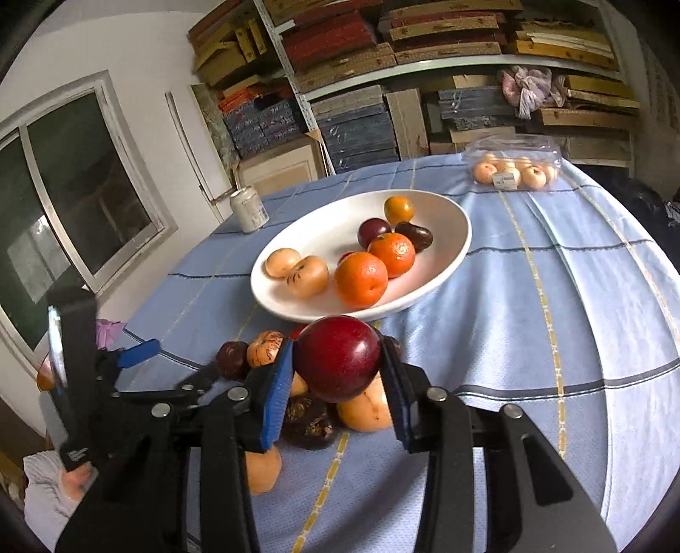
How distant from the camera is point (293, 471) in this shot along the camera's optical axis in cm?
14.3

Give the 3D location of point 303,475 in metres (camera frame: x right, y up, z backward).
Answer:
(-0.022, -0.132, -0.140)

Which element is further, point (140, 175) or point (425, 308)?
point (140, 175)

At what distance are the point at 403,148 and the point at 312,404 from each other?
53.68 inches

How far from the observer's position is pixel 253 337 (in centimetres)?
26.8

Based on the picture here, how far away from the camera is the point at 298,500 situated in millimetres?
125

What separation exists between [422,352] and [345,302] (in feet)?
0.255

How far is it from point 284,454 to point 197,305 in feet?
0.952

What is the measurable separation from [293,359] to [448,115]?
133.6 cm

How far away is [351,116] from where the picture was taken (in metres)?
1.183

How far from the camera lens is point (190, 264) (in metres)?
0.505

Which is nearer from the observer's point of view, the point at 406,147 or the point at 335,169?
the point at 406,147

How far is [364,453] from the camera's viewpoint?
0.468 ft

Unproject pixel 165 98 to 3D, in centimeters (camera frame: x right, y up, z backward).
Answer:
(-103.8, 110.9, -104.0)

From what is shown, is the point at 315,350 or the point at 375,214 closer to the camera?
the point at 315,350

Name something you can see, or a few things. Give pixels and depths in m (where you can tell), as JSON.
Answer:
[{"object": "dark red plum", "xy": [337, 358], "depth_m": 0.101}, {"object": "white bowl", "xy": [450, 246]}]

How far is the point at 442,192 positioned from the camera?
0.393m

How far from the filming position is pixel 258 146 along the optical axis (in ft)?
4.928
